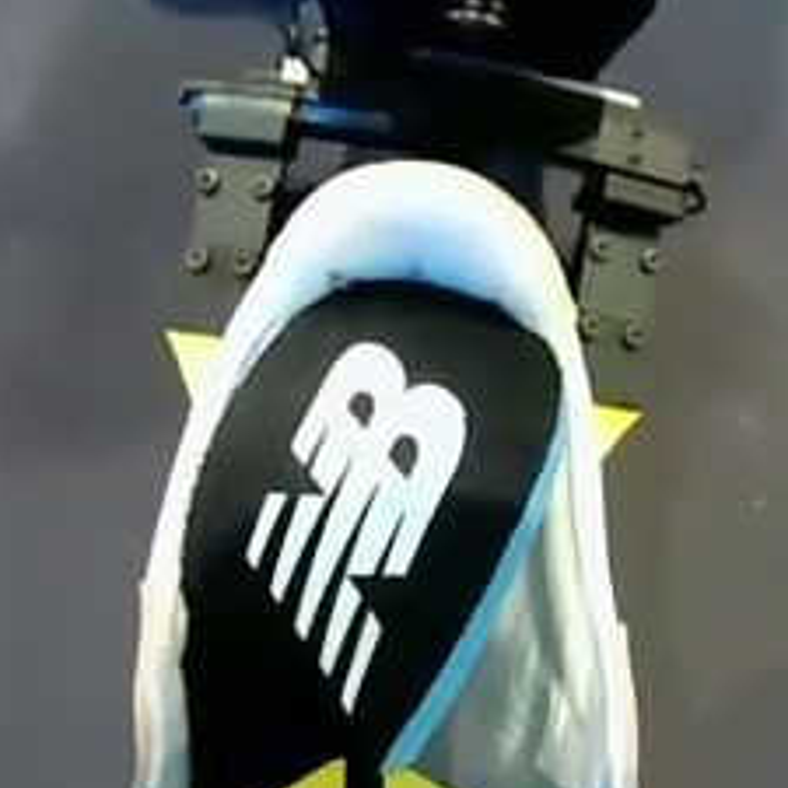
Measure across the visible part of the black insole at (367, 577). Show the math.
Real size ≈ 4.7 cm
Edges: (193, 495), (469, 626)
Size in the image = √((469 - 193)² + (626 - 495)²) = 306 px
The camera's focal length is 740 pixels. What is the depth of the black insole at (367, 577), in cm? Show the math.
Depth = focal length · real size / size in the image = 740 · 4.7 / 306 = 11.4 cm
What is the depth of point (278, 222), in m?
0.177
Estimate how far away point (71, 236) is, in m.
0.239
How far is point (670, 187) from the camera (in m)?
0.158
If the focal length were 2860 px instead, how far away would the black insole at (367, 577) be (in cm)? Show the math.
Depth = focal length · real size / size in the image = 2860 · 4.7 / 306 = 43.9 cm
